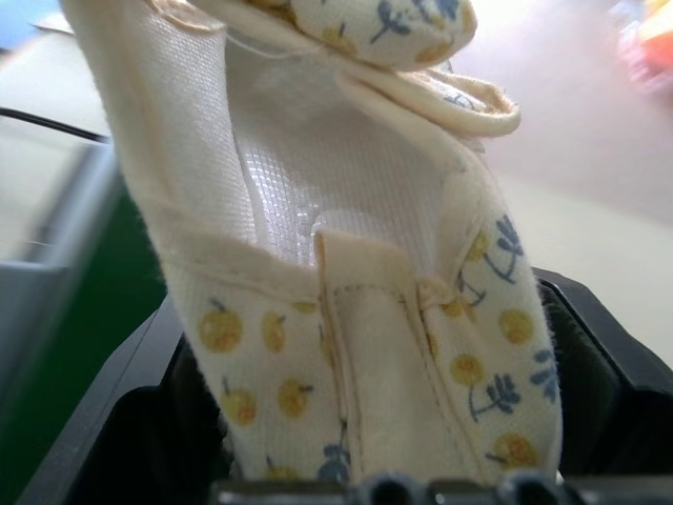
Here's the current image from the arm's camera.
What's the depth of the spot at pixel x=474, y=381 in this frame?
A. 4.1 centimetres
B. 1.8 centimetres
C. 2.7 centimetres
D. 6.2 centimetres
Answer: D. 6.2 centimetres
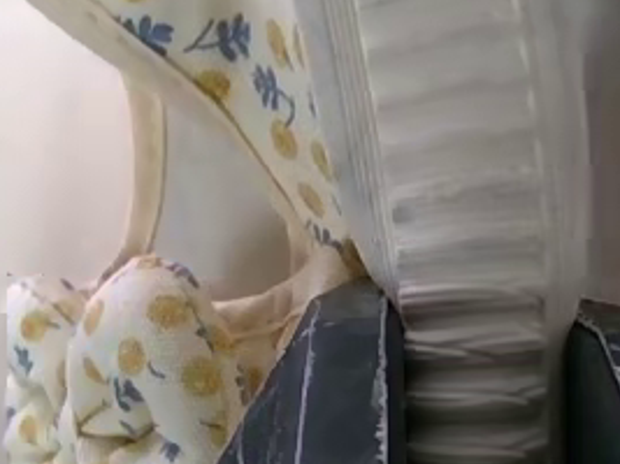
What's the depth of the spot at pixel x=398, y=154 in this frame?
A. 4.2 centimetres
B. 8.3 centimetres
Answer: B. 8.3 centimetres
